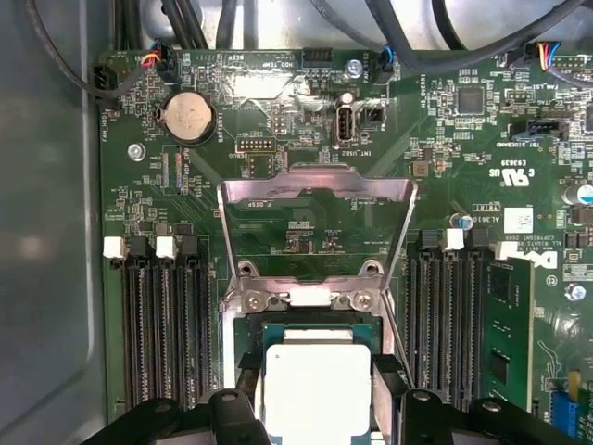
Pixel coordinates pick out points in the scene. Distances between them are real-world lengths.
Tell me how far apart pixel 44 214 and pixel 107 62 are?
0.07m

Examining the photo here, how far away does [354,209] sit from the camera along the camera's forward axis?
16.3cm

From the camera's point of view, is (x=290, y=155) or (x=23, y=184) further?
(x=290, y=155)

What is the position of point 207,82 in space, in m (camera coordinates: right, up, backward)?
(-0.039, 0.063, -0.159)

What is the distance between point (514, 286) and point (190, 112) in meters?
0.15

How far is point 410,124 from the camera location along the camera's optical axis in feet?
0.53

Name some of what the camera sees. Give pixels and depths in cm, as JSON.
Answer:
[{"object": "cpu", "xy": [317, 384], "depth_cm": 14.3}]

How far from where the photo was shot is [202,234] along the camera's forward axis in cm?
16.2

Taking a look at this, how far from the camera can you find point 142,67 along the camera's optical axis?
5.50 inches

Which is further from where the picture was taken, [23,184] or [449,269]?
[449,269]

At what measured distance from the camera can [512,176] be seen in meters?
0.16

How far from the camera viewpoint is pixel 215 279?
0.16 meters

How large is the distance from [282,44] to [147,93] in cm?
6.6

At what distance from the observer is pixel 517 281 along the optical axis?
5.43 inches

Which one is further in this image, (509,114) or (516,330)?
(509,114)

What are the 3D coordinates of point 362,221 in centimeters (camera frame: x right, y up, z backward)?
(2.9, 0.3, -16.3)

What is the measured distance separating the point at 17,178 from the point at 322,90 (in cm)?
11.8

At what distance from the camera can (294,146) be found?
16.1 centimetres
